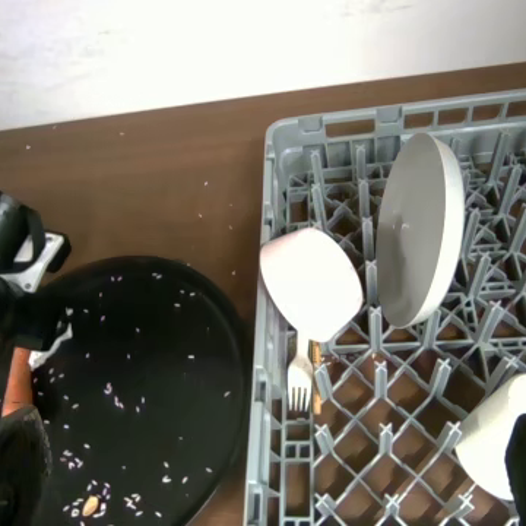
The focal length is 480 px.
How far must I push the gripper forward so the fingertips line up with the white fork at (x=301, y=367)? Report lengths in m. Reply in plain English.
Ignoring sideways offset, the white fork at (x=301, y=367) is ahead of the fingertips along the gripper's axis by 0.333 m.
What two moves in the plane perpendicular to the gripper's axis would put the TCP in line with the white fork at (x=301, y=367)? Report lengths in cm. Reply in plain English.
The in-plane displacement from the gripper axis to the white fork at (x=301, y=367) amounts to 3.0 cm right and 23.3 cm down.
